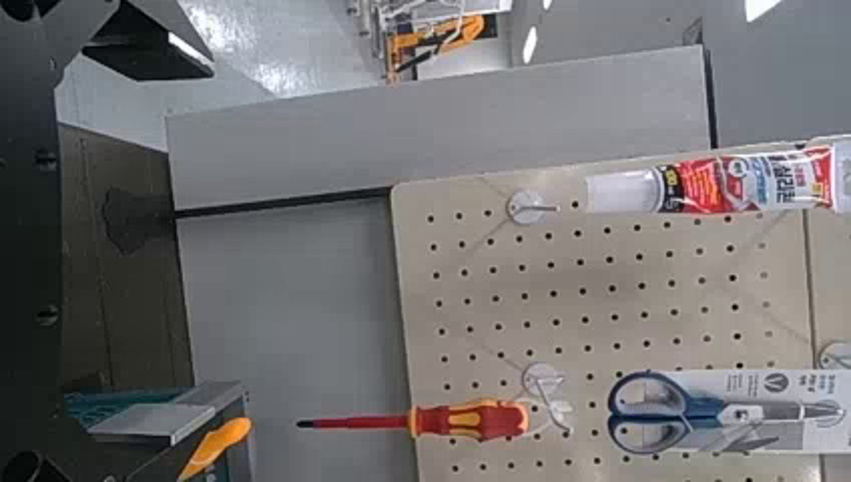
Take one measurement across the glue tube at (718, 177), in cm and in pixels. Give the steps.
Physical size ≈ 4.1 cm
Endpoints: (718, 157), (719, 211)
Apparent size = sqrt((719 - 718)^2 + (211 - 157)^2) = 54 px
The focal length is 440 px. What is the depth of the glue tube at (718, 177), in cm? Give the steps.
Depth = focal length * physical size / apparent size = 440 * 4.1 / 54 = 33.4 cm
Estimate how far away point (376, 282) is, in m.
0.479
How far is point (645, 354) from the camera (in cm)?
43.2
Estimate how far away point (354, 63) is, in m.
2.512
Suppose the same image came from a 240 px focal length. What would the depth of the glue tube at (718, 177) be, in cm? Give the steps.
Depth = focal length * physical size / apparent size = 240 * 4.1 / 54 = 18.2 cm
